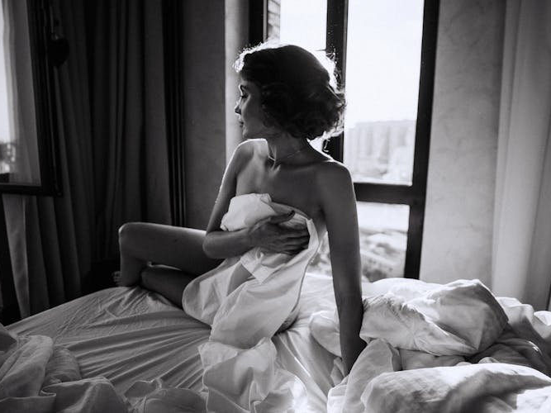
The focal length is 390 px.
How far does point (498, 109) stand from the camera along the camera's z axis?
1.66 meters

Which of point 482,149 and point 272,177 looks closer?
point 272,177

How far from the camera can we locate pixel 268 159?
1360 millimetres

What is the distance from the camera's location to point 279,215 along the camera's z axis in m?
1.20

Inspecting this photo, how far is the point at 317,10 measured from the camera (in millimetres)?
2116

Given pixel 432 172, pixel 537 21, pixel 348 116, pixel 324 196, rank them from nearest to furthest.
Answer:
pixel 324 196 → pixel 537 21 → pixel 432 172 → pixel 348 116

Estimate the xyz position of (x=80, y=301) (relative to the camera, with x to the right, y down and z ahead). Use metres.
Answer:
(-0.68, 0.33, 1.36)

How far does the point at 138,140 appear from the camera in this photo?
93.2 inches

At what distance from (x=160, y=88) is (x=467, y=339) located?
204 cm

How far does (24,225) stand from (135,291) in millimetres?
1166

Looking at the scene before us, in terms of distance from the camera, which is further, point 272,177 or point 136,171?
point 136,171

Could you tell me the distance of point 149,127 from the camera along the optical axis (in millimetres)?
2361

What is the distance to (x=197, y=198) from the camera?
2.33 meters

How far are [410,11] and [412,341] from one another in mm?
1654

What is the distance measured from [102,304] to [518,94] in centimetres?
174

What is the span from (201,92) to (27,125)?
3.11ft

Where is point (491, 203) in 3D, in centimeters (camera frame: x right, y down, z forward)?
(94, -1, 171)

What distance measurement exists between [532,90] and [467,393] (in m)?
1.34

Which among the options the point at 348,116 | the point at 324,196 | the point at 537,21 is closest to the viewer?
the point at 324,196

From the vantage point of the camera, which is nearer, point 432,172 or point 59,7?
point 432,172

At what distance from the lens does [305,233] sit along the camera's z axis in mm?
1155

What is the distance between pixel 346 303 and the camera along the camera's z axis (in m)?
1.04

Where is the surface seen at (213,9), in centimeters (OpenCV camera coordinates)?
(-34, -108, 213)
